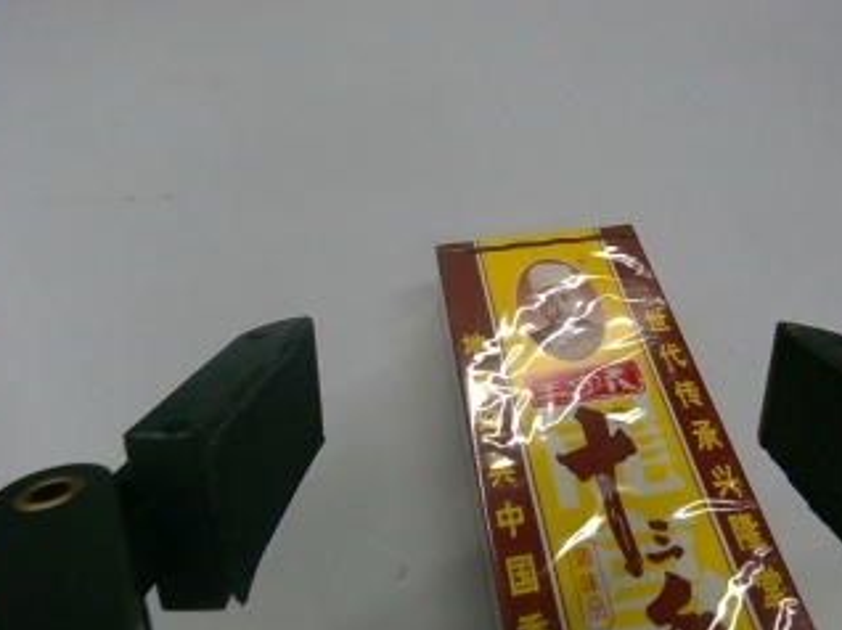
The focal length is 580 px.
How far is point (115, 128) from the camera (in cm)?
22.5
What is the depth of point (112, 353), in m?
0.166
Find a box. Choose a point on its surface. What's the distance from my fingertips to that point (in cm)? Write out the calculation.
Where the fingertips would meet: pixel (533, 356), depth ≈ 11.4 cm
Box: pixel (634, 549), depth ≈ 11.6 cm
Forward = object depth - fingertip depth = 11.6 - 11.4 = 0.2 cm
Right of the fingertips ≈ 2.1 cm
Down from the fingertips ≈ 3.9 cm
Total distance = √(forward² + right² + down²) = √(0.2² + 2.1² + 3.9²) = 4.4 cm
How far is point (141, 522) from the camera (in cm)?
6.4
